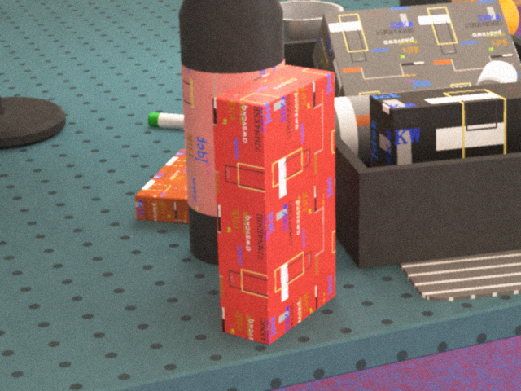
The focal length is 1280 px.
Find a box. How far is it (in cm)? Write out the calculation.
Location: (275, 200)
Edge pixels: (273, 71), (275, 340)
Apparent size = sqrt((275 - 273)^2 + (340 - 71)^2) = 269 px
True size ≈ 17.8 cm
Distance = focal length * true size / apparent size = 1280 * 17.8 / 269 = 84.7 cm
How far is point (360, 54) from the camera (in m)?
1.18
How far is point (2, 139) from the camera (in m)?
1.22
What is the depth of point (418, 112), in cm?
99.3
